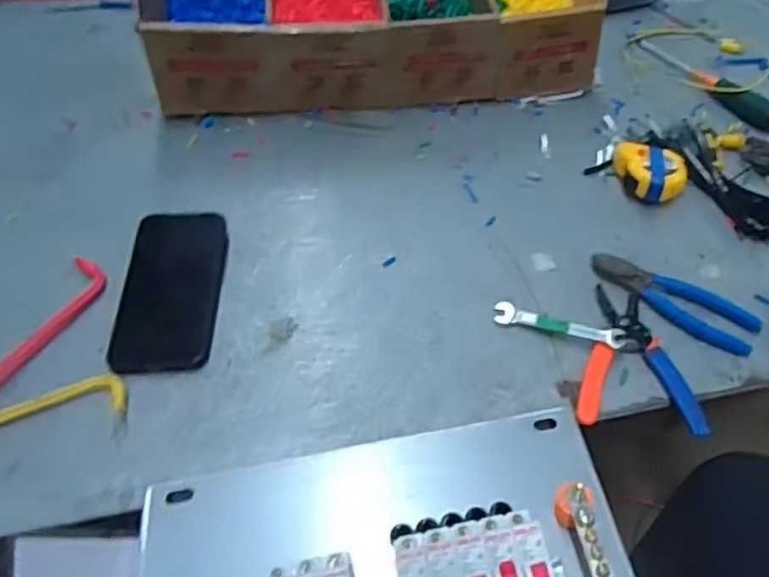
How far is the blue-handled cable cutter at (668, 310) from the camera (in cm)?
64.2
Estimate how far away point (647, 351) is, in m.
0.585
